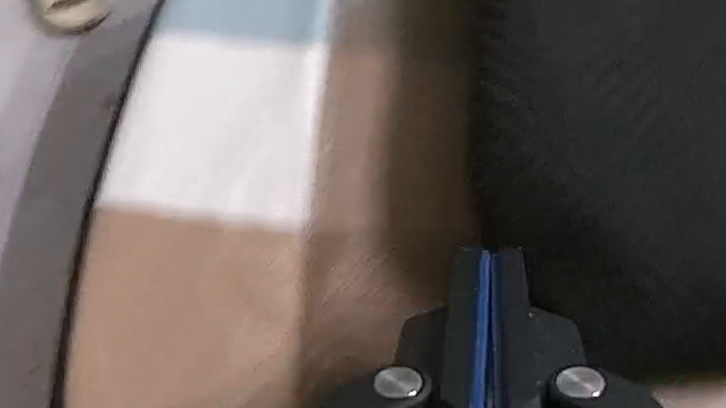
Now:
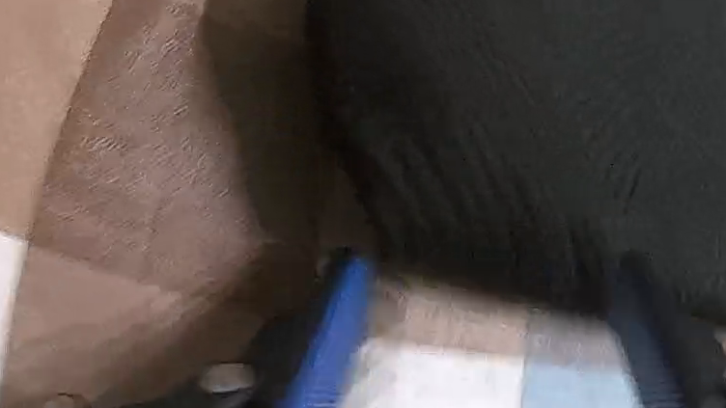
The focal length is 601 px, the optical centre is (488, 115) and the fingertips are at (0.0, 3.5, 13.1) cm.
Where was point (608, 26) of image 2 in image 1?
out of view
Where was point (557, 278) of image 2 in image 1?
out of view
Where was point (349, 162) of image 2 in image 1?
[561, 313]
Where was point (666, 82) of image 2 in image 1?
out of view
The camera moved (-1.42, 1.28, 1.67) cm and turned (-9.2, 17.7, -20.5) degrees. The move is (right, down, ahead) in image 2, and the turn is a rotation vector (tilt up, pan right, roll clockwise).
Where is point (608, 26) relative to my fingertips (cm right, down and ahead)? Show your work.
Match in image 1: out of view, so can't triangulate
Estimated depth ≈ 22.2 cm
Right of the camera = (x − centre x) × depth / focal length = (608 − 488) × 22.2 / 601 = 4.4 cm
Down from the camera = (y − centre y) × depth / focal length = (26 − 115) × 22.2 / 601 = -3.3 cm
From the fingertips = (right, down, depth) − fingertips = (4.4, -3.3, 22.2) − (0.0, 3.5, 13.1) = (4.4, -6.8, 9.1) cm
Would closing now pinch that exact spot? no
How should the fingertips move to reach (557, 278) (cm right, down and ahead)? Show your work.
Match in image 1: out of view, so can't triangulate
Estimated depth ≈ 16.7 cm
Right of the camera ≈ 2.0 cm
Down from the camera ≈ 4.7 cm
From the fingertips = (right, down, depth) − fingertips = (2.0, 4.7, 16.7) − (0.0, 3.5, 13.1) = (2.0, 1.2, 3.6) cm
Would closing now pinch that exact spot? no
